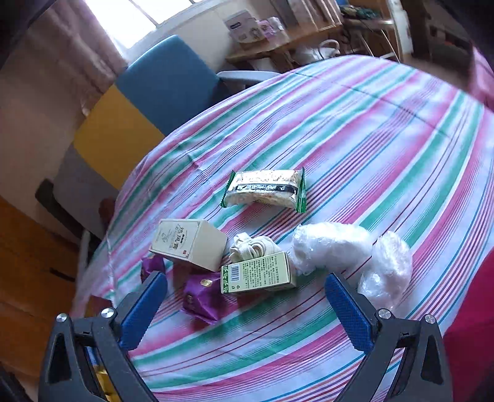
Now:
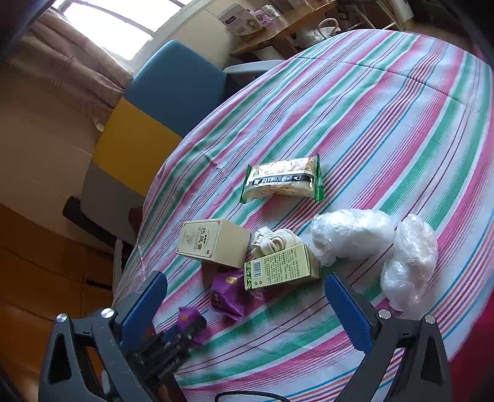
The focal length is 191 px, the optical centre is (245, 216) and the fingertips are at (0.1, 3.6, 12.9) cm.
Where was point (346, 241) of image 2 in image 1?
[327, 252]
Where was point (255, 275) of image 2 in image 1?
[233, 279]
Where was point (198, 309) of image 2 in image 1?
[166, 310]
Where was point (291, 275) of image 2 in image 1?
[270, 281]
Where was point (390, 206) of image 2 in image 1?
[369, 223]
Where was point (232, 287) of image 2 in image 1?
[206, 290]
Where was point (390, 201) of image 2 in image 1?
[370, 219]
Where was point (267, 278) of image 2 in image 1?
[245, 283]
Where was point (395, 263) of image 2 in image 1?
[373, 275]
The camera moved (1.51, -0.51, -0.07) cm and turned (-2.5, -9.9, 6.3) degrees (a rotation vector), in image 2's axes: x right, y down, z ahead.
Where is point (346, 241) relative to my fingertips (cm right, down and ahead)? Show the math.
Match in image 1: (327, 252)
Lens distortion: too large to triangulate
Depth by eye ≈ 12.9 cm
Right of the camera ≈ 7.6 cm
Down from the camera ≈ 1.9 cm
From the fingertips = (right, down, depth) - fingertips = (7.6, 1.9, 12.9) - (0.1, 3.6, 12.9) = (7.5, -1.7, 0.0) cm
Between the fingers? no
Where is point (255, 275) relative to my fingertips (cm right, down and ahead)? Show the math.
Match in image 1: (233, 279)
Lens distortion: small
Without the rotation = (233, 279) rotated by (2.5, 9.9, -6.3) degrees = (272, 269)
Shift in x = 272 - 255 = 17 px
Pixels from centre = 272 - 245 = 27 px
Depth = (focal length · move right - pixels from centre · move ahead) / shift = (191 · 1.51 - 27 · (-0.07)) / 17 = (288.41 - (-1.89)) / 17 = 290.3 / 17 = 17.1 cm
Right of the camera ≈ 1.0 cm
Down from the camera ≈ 5.4 cm
From the fingertips = (right, down, depth) - fingertips = (1.0, 5.4, 17.1) - (0.1, 3.6, 12.9) = (0.9, 1.8, 4.2) cm
Between the fingers? no
